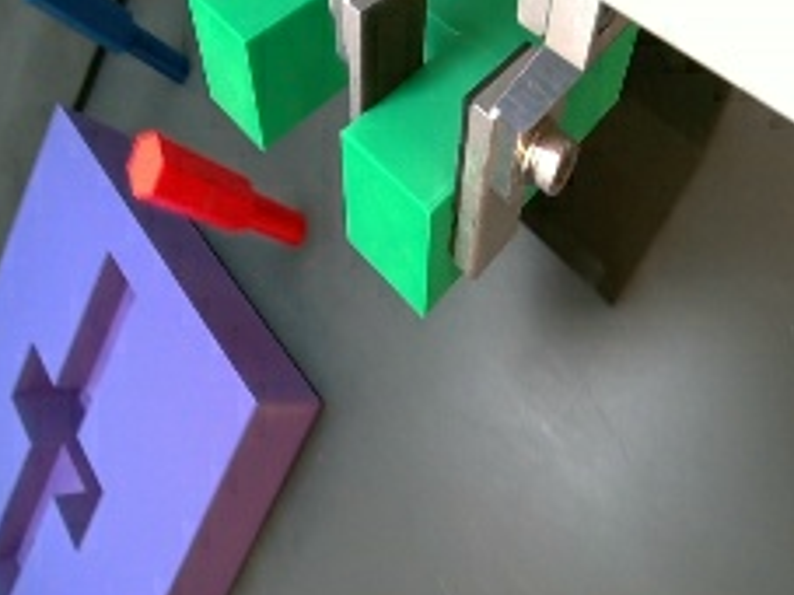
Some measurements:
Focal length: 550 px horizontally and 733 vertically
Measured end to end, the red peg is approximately 10 centimetres.
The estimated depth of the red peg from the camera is 23 centimetres.
